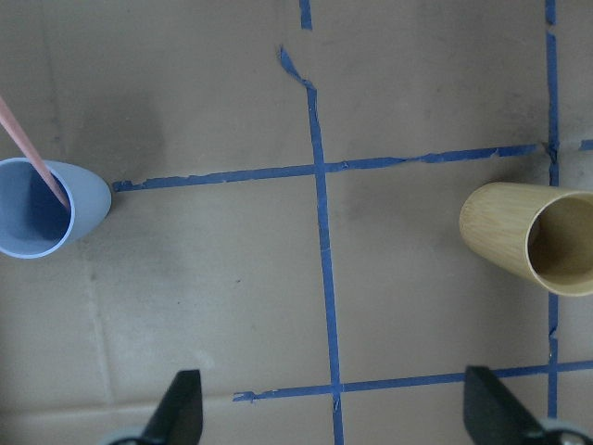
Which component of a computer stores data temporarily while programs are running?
Random-access memory (RAM)
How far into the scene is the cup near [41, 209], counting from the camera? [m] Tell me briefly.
Estimated at 0.398 meters.
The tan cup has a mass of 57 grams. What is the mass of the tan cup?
57 grams
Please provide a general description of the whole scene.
The photo shows a greyish surface marked with blue lines that form a rough grid. A blue cup with a thin pink stick in it is on the left, and a tan cup lies on the right. Dark shapes, probably parts of a gripper, are visible along the bottom edge.
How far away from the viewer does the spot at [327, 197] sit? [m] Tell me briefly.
0.434 meters.
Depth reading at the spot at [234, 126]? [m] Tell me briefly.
The camera is 0.423 meters from the spot at [234, 126].
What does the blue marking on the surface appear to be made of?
Adhesive tape
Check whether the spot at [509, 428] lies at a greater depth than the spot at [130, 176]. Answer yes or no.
no
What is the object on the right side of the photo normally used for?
Holding drinks
